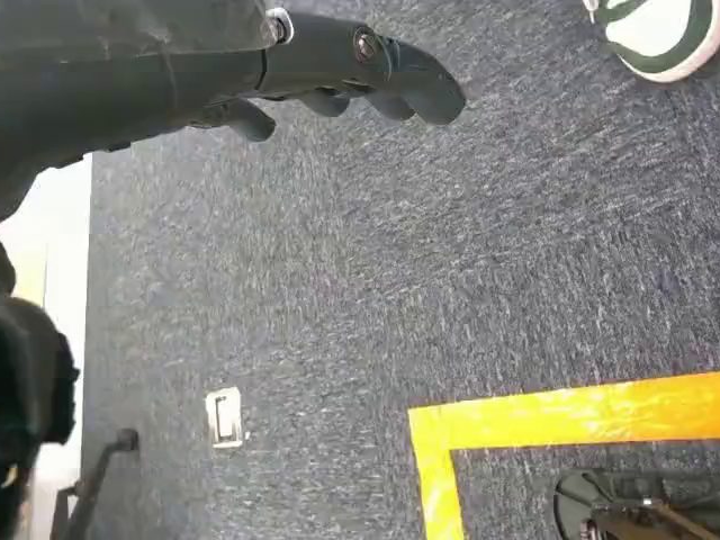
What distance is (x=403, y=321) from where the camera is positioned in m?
0.74

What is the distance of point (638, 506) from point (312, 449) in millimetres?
527

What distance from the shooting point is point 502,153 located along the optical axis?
659 millimetres

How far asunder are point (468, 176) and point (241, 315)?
22.65 inches

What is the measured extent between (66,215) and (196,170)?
2.756 ft

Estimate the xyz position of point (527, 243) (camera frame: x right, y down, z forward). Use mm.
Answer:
(208, -33, 621)

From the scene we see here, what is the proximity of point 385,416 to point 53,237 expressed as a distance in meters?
1.51

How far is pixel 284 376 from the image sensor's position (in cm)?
91.7

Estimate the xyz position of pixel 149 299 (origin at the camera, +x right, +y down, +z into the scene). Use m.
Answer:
(-0.588, 0.083, 1.333)

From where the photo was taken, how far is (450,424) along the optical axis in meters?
0.66

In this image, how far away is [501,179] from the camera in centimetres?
65.6

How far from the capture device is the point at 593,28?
0.60m

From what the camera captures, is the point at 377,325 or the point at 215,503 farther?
the point at 215,503

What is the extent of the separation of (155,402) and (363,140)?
2.962ft

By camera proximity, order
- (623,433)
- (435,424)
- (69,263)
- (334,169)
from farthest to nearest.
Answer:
(69,263)
(334,169)
(435,424)
(623,433)

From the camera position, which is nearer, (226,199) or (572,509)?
(572,509)

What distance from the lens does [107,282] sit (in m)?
1.56

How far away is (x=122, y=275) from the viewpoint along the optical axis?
4.846 feet

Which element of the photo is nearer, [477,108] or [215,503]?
[477,108]

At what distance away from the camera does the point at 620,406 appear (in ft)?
1.73

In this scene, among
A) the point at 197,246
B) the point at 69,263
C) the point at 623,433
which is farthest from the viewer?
the point at 69,263

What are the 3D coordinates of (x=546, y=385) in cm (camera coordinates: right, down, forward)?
(21.8, 13.6, 58.4)

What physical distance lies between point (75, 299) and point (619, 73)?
1.78 m
